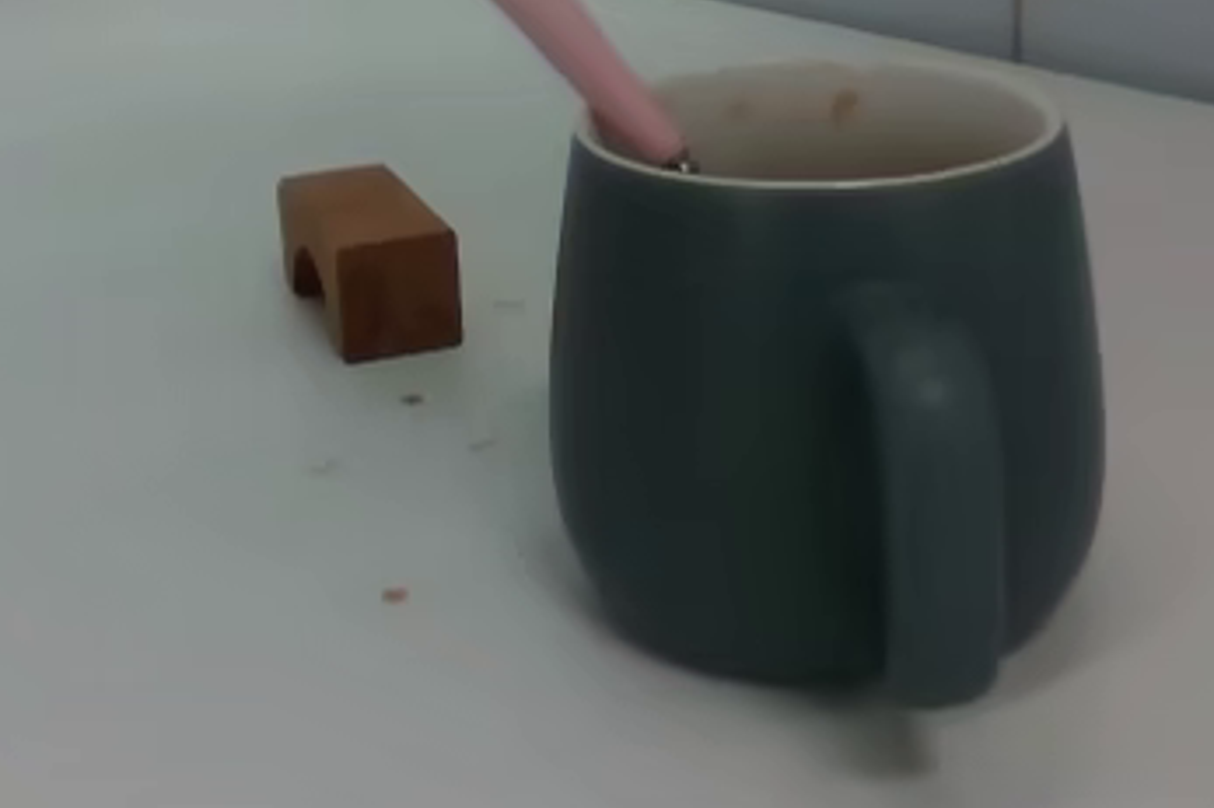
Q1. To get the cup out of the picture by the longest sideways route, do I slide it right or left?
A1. left

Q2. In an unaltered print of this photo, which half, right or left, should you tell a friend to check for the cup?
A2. right

